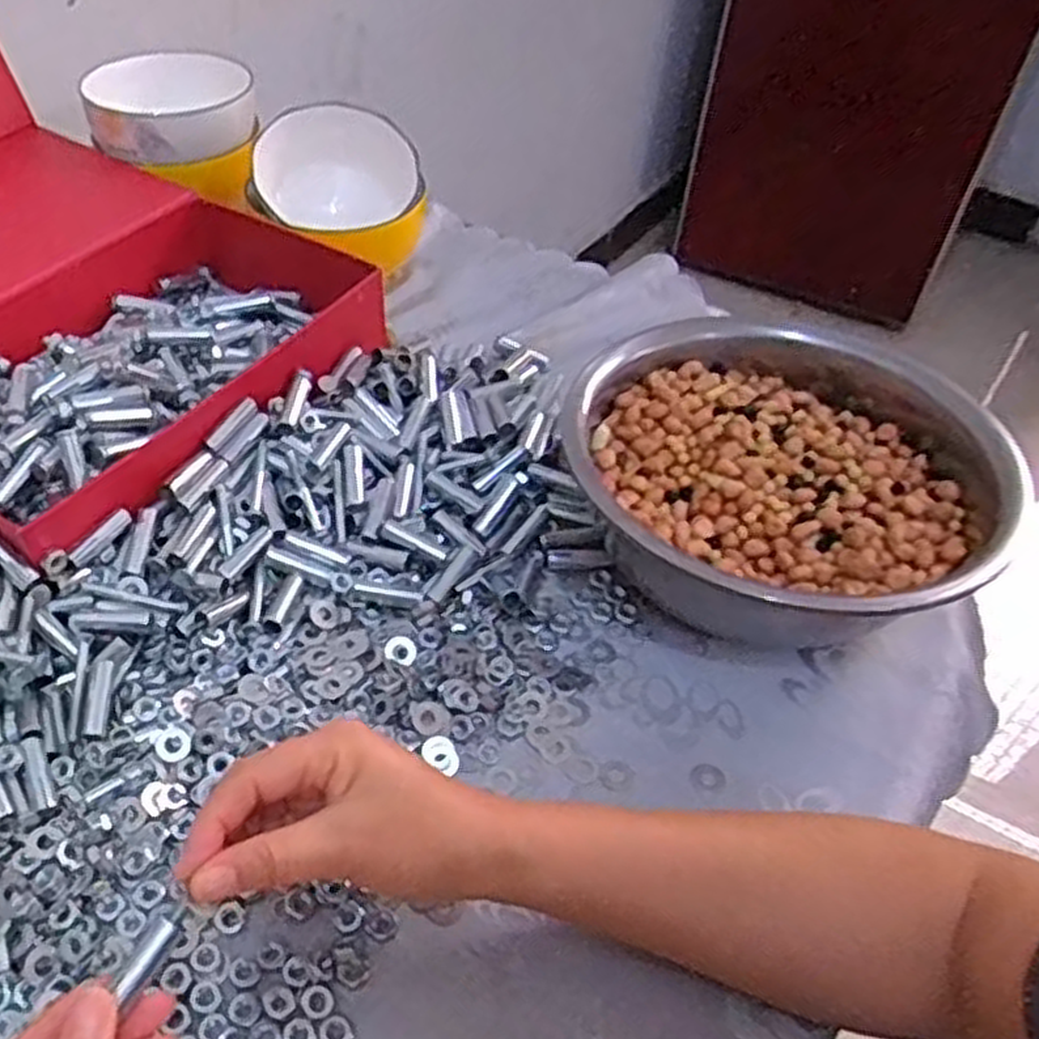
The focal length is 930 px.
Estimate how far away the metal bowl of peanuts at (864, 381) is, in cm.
52.3
